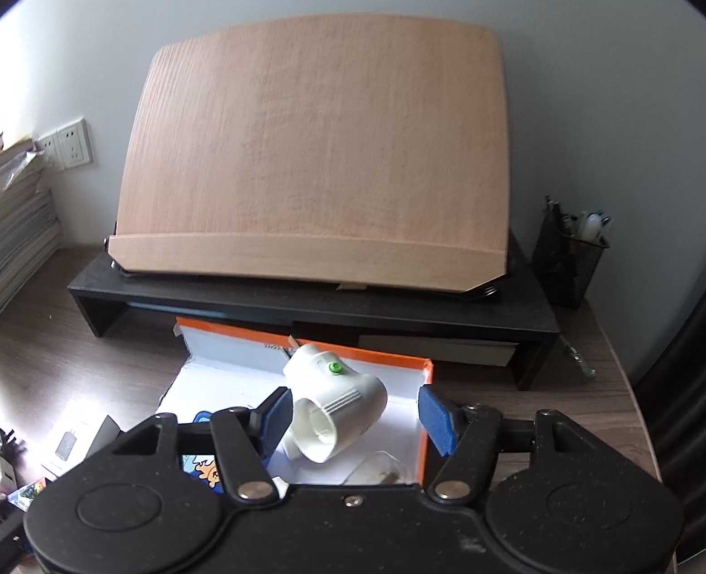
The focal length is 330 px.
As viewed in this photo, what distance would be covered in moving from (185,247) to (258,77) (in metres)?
0.18

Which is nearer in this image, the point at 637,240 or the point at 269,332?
the point at 269,332

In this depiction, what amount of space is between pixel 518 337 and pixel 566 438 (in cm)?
17.9

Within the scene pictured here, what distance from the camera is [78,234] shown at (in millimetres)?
508

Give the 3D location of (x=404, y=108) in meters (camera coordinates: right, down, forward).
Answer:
(0.044, -0.155, 0.261)

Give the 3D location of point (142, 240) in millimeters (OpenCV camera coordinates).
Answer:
(-201, -48, 277)

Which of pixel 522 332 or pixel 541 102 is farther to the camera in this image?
pixel 541 102

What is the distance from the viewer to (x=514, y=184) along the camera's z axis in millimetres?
374

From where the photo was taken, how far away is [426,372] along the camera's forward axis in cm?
23.9

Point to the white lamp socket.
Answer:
(335,404)

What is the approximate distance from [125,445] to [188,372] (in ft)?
0.82

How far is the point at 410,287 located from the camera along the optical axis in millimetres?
253

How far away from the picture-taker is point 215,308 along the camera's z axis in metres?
0.26

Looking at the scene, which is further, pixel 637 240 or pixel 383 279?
pixel 637 240

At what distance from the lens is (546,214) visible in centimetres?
36.5

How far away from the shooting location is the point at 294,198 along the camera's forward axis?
0.903 ft

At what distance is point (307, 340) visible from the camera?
260 mm

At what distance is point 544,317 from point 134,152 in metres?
0.43

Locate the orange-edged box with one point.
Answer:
(424, 428)
